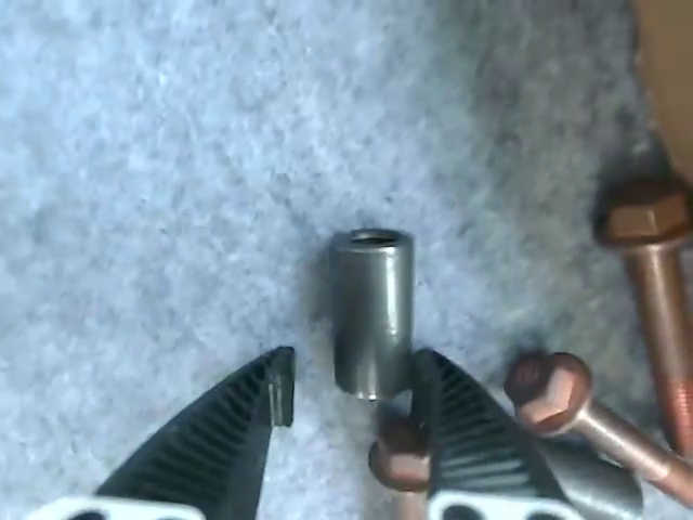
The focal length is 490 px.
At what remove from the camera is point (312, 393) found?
122 mm

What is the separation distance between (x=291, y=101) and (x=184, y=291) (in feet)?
0.161

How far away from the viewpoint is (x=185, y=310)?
11.4 cm

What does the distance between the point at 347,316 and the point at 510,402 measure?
5.4 centimetres

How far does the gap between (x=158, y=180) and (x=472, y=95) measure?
0.068m

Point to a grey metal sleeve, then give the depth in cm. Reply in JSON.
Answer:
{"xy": [371, 309], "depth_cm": 9.9}

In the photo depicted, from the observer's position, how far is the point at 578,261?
0.113 m

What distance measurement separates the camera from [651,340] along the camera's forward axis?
0.371ft

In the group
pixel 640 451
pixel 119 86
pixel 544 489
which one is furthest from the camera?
pixel 640 451

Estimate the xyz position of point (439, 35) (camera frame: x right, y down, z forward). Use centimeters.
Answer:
(1.7, -4.4, 9.7)

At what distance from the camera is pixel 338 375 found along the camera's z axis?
11.0 centimetres

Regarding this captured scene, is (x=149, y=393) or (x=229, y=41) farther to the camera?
(x=149, y=393)

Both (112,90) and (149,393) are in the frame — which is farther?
(149,393)

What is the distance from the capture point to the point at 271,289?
11.3 centimetres

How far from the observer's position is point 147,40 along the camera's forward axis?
0.095m

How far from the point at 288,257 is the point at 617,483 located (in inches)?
3.75

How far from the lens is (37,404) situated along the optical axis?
0.119 meters

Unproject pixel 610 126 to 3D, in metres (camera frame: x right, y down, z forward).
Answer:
(0.054, -0.028, 0.104)
